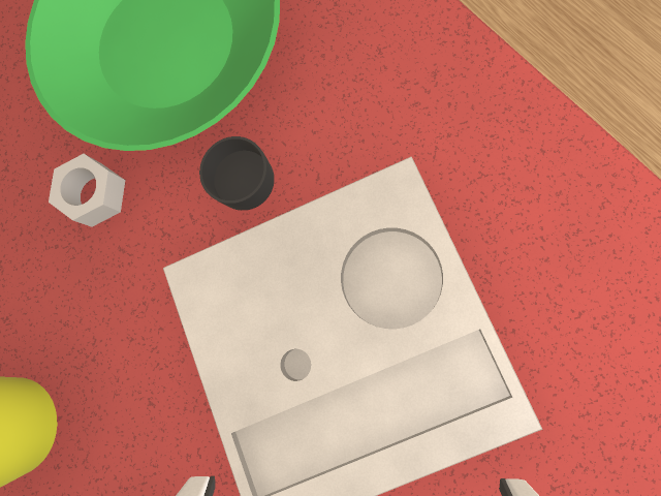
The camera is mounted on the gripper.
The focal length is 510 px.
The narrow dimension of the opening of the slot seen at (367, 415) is 3.2 cm.
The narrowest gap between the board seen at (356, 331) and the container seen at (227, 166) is 1.3 cm.
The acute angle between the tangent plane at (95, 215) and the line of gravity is 1°.
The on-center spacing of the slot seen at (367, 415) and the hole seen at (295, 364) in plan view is 4.0 cm.
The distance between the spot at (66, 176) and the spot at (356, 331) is 17.7 cm.
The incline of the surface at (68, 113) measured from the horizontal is 36°.
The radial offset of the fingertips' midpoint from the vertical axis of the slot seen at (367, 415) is 0.9 cm.
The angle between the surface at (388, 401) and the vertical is 90°.
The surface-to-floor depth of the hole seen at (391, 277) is 0.9 cm.
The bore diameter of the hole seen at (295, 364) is 1.5 cm.
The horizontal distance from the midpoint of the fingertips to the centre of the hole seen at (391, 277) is 7.2 cm.
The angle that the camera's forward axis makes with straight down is 13°.
